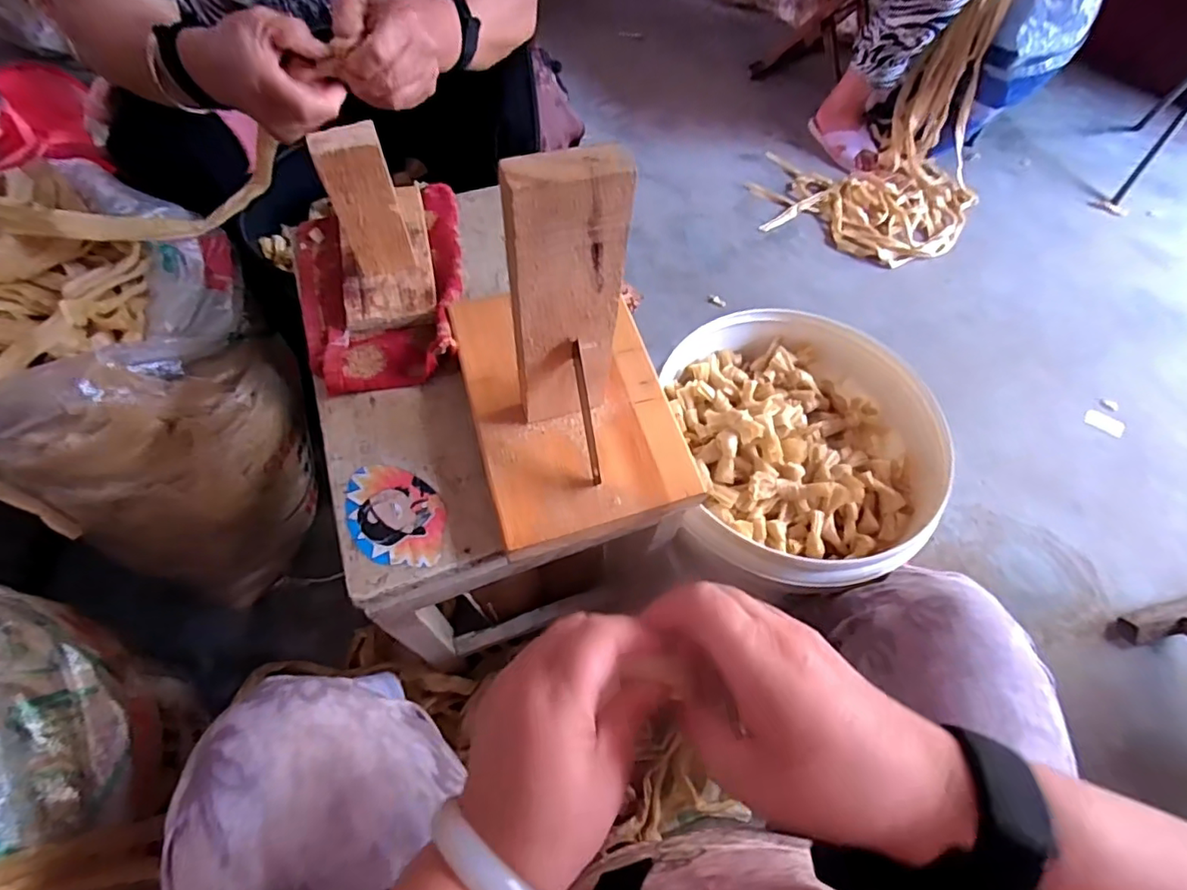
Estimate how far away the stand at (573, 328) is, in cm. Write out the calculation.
Opposite edges: (523, 157), (601, 528)
Physical size: about 22.3 cm
Size in pixels = sqrt((601 - 523)^2 + (528 - 157)^2) = 379 px
Focal length: about 570 px
Distance from the camera = focal length * physical size / size in pixels = 570 * 22.3 / 379 = 33.5 cm
